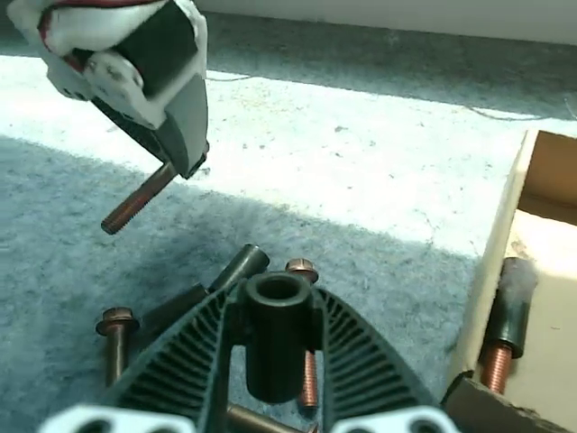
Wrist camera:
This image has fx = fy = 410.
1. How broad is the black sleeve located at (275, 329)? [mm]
20 millimetres
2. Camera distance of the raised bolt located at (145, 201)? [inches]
8.3 inches
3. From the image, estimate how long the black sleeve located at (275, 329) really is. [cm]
4.0 centimetres
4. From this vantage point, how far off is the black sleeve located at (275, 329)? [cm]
11.3 centimetres
